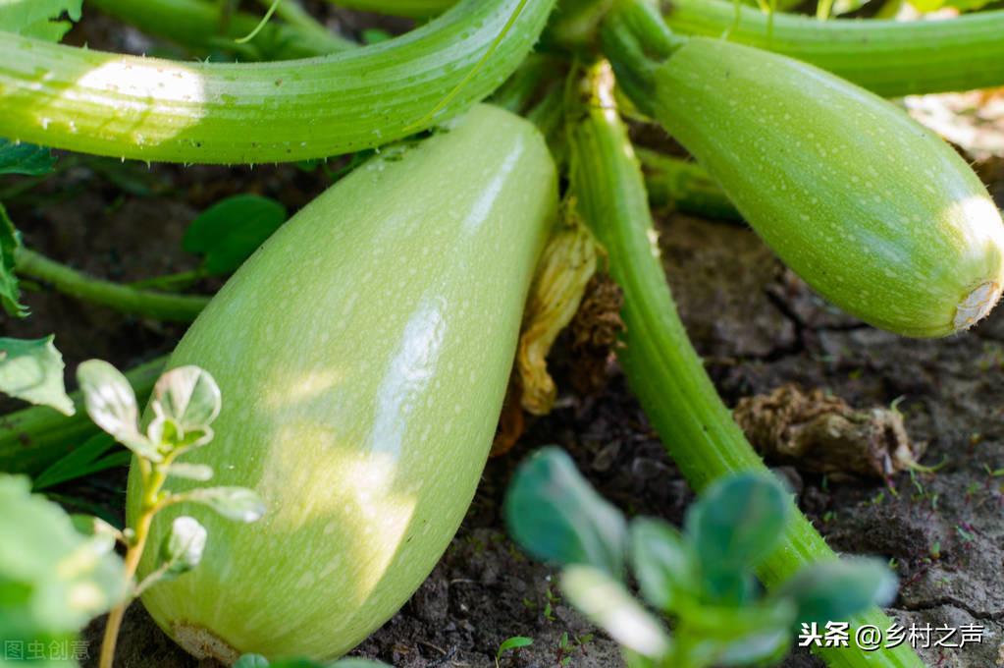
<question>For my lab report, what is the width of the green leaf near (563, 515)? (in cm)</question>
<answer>About 2.0 cm</answer>
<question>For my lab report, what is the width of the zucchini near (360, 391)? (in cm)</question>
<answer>About 10.0 cm</answer>
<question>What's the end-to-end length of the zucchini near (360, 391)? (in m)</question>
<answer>About 0.194 m</answer>
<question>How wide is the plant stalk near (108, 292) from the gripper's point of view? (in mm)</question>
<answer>About 11 mm</answer>
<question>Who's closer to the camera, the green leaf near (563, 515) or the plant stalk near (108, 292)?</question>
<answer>The green leaf</answer>
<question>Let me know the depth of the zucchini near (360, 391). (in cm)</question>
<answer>About 48.1 cm</answer>
